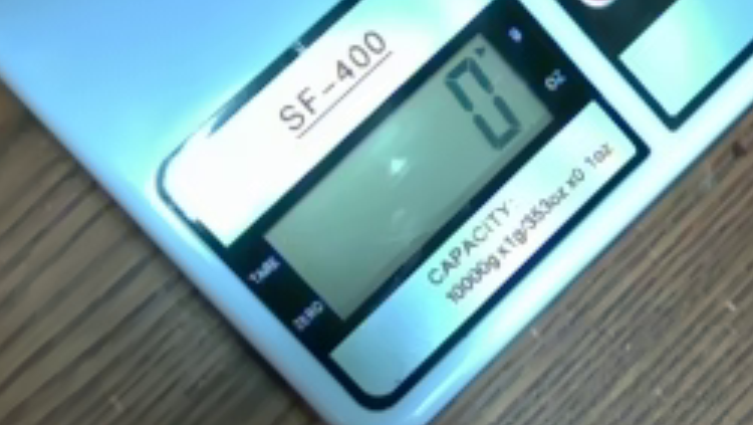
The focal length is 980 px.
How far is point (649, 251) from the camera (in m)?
0.19
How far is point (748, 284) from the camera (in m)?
0.19
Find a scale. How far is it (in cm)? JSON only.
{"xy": [387, 16], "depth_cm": 16.5}
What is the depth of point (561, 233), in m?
0.17
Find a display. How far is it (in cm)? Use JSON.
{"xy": [462, 125], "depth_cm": 16.7}
